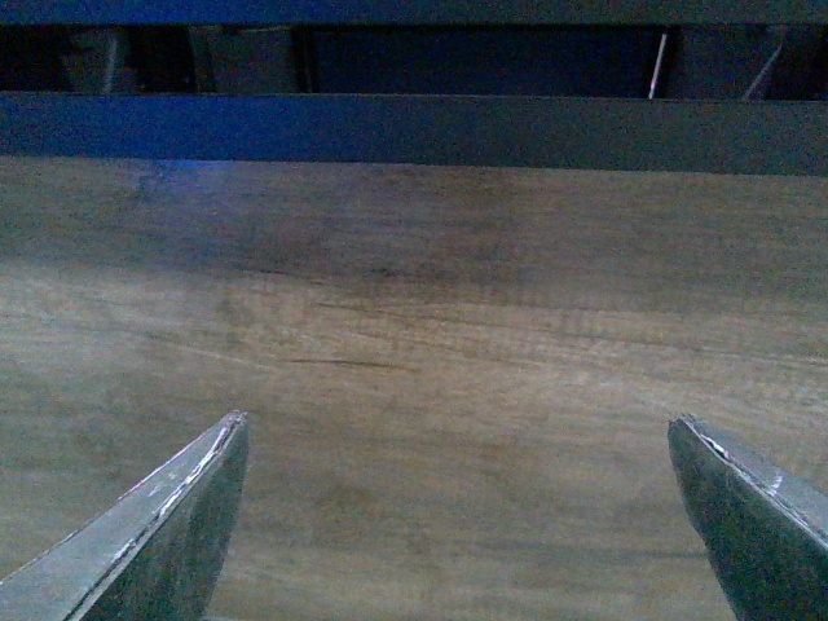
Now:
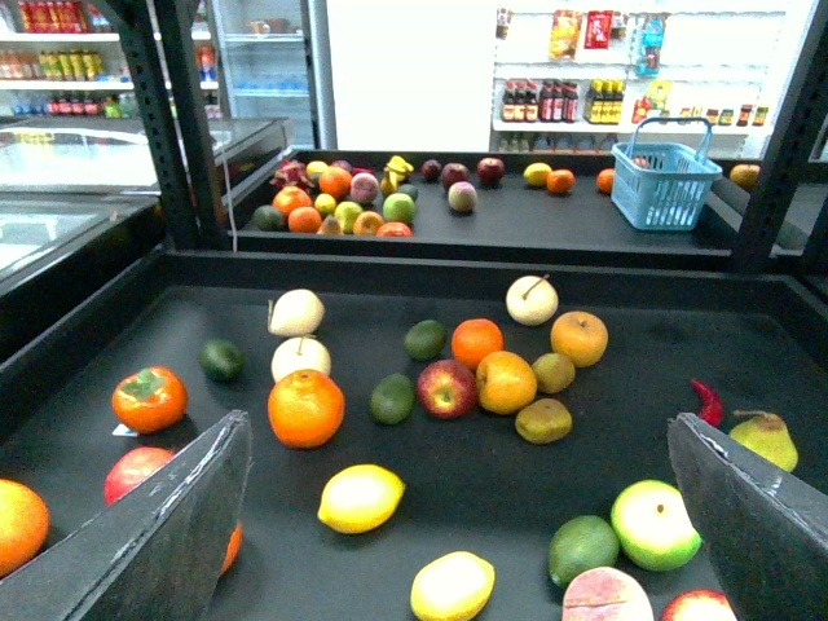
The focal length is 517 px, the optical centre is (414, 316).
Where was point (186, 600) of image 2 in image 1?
on the gripper
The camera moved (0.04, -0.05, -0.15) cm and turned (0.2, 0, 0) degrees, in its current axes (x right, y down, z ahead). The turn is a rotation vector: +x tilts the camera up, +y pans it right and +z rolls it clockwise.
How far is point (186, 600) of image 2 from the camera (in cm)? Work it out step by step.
Same point in image 1: it moves with the camera, so can't triangulate
Depth ≈ 7.9 cm
